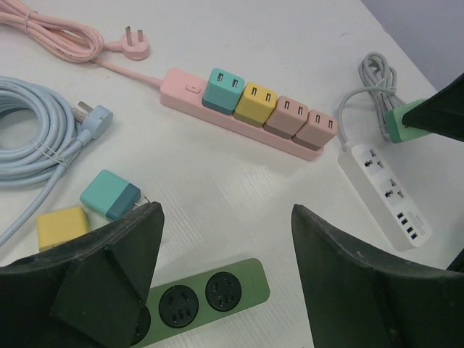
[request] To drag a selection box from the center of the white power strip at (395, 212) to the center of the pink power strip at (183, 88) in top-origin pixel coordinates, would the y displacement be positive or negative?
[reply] negative
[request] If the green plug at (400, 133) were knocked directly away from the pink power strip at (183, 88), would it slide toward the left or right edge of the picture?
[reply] right
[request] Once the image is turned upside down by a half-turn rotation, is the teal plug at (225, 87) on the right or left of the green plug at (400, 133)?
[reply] right
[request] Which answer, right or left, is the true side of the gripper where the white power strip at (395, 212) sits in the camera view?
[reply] right
